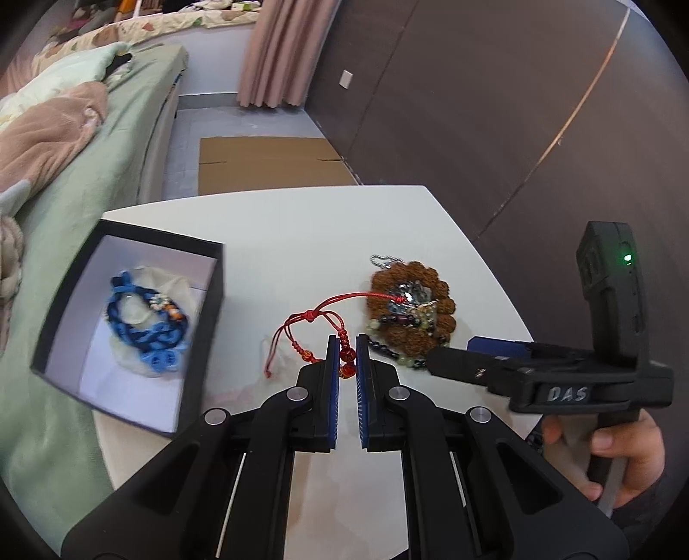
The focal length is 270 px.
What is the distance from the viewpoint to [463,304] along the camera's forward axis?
27.4 cm

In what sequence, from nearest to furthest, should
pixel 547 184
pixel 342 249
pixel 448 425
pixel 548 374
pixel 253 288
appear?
1. pixel 448 425
2. pixel 548 374
3. pixel 253 288
4. pixel 342 249
5. pixel 547 184

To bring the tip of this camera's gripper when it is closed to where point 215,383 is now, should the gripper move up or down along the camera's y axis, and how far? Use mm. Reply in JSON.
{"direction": "down", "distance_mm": 38}

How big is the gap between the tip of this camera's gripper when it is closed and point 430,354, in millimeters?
61

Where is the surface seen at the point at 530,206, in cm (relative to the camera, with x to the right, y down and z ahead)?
(46.9, -17.7, 53.3)

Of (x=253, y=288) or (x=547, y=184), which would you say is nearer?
(x=253, y=288)

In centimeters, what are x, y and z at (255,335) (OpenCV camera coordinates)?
(-6.6, 4.4, 18.5)

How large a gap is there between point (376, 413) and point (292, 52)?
163.7 centimetres

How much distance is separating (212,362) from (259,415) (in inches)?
4.87

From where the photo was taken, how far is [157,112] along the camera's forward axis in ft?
1.620

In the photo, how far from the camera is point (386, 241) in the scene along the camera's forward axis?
0.291 m

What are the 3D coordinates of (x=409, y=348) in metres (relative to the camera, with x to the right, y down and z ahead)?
(0.053, 0.058, 0.205)

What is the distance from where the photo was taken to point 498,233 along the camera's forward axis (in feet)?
2.075

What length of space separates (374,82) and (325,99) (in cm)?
46.6

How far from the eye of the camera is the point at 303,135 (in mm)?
1291

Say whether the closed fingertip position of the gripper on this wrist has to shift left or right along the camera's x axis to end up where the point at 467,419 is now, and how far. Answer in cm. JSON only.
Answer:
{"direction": "right", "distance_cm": 3.4}

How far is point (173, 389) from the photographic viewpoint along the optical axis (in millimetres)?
137

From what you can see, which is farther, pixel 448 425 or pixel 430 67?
pixel 430 67

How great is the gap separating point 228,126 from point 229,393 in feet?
4.734

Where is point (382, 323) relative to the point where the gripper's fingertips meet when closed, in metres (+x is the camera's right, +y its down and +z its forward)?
(0.031, 0.003, 0.081)

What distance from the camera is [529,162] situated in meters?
0.503

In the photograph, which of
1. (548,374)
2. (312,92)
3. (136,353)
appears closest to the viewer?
(548,374)

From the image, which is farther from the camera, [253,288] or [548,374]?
[253,288]

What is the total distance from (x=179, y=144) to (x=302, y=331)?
1.256 metres

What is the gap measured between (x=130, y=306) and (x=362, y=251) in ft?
0.719

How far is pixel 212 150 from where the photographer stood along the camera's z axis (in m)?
1.001

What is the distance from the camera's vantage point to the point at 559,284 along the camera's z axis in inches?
19.33
